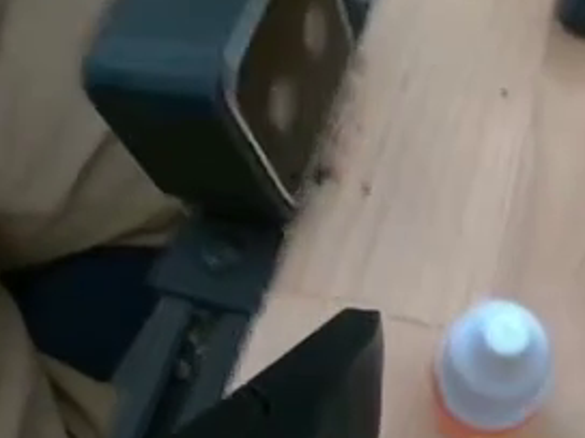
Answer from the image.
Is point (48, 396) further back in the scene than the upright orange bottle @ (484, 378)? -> Yes
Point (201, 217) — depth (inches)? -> 6.1
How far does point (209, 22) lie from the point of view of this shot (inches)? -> 4.4
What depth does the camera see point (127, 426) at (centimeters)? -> 14.2
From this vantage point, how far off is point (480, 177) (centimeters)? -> 15.0
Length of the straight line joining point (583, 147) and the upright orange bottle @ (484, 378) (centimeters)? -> 7.8
